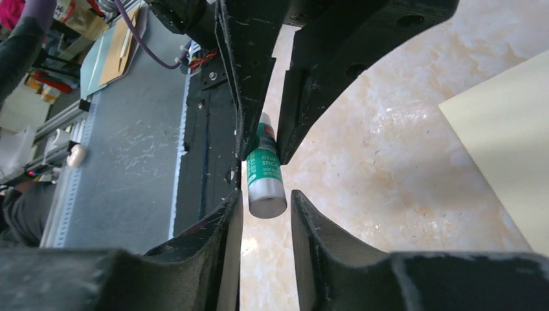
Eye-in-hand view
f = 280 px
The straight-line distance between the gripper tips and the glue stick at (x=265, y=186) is 13 millimetres.
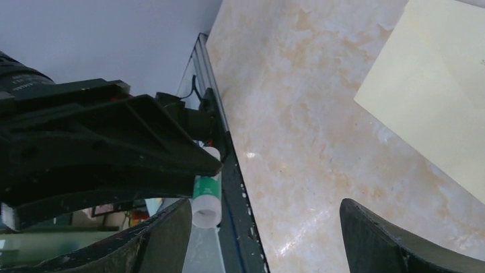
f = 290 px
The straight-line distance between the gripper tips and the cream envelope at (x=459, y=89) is 181 millimetres.
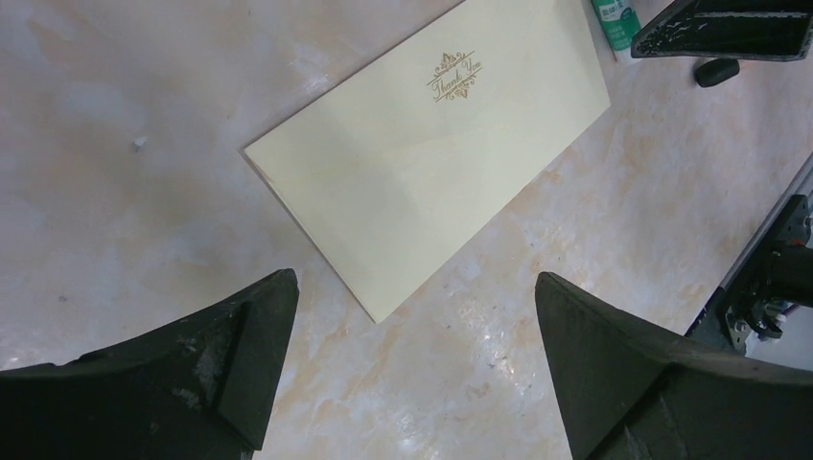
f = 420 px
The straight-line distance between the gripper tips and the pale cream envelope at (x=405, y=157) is 84 millimetres.
